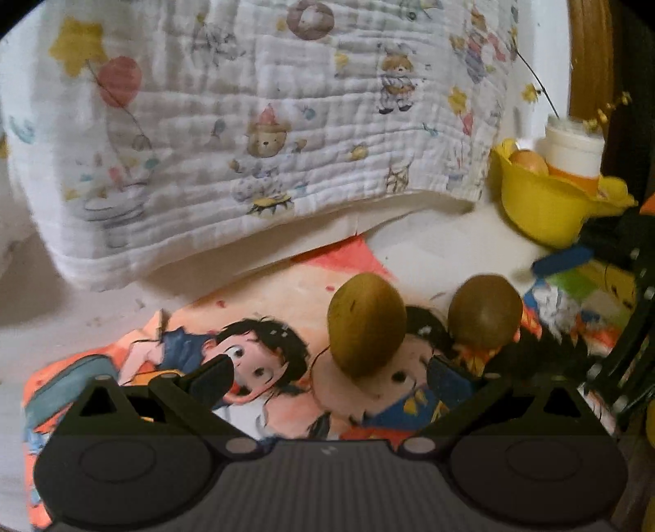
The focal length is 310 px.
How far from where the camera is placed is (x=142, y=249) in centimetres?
12.9

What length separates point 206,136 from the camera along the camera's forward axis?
0.143 meters

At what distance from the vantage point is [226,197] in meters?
0.168

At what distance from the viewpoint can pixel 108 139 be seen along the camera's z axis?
0.096m

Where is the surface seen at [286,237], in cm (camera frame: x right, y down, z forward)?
(-3.5, -3.6, 23.5)

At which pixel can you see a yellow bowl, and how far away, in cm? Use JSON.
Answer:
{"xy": [545, 209], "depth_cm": 27.2}

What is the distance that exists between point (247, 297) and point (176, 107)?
164 mm

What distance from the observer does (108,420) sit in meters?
0.056

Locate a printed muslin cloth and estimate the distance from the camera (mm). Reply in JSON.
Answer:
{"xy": [287, 123], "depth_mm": 176}

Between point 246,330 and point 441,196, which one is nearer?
point 246,330

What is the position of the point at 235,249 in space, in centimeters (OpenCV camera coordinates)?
(-6.9, -2.5, 21.2)

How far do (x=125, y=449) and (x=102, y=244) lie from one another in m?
0.103

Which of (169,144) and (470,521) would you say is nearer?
(470,521)

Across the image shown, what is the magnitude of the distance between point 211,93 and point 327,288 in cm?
18.3

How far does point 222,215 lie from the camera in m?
0.168

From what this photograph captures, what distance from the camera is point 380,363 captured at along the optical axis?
0.609 ft

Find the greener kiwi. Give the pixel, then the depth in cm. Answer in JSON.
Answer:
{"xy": [367, 323], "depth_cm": 18.0}

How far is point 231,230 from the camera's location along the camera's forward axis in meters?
0.176

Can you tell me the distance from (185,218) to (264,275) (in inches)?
4.64
